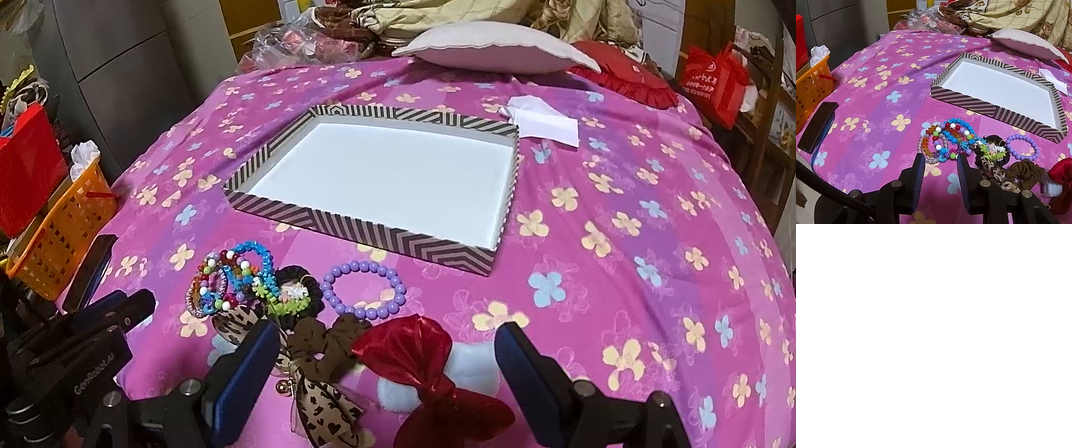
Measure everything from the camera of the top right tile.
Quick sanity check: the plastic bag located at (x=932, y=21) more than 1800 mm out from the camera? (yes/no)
No.
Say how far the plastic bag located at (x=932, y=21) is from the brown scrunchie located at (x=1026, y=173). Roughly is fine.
Roughly 1005 mm.
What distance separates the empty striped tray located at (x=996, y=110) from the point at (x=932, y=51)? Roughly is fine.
Roughly 403 mm.
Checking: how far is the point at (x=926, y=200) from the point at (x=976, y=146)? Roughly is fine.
Roughly 118 mm.
